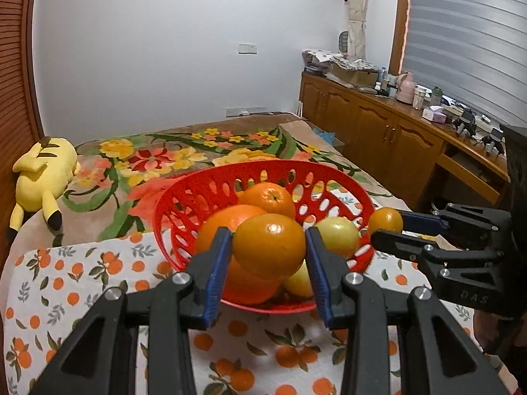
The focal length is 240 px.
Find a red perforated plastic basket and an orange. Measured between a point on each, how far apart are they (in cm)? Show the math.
Red perforated plastic basket: pixel (187, 204), depth ≈ 28.0 cm
Orange: pixel (267, 242), depth ≈ 10.5 cm
Gap across the image ≈ 10.2 cm
Depth gap = 28.0 - 10.5 = 17.5 cm
Distance = √(gap across the image² + depth gap²) = √(10.2² + 17.5²) = 20.3 cm
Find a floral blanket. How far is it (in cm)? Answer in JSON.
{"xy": [113, 197], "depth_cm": 75.5}
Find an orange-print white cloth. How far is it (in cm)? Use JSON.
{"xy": [255, 363], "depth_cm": 18.2}
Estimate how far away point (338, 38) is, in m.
2.17
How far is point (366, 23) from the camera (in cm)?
178.2
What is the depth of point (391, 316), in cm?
6.2
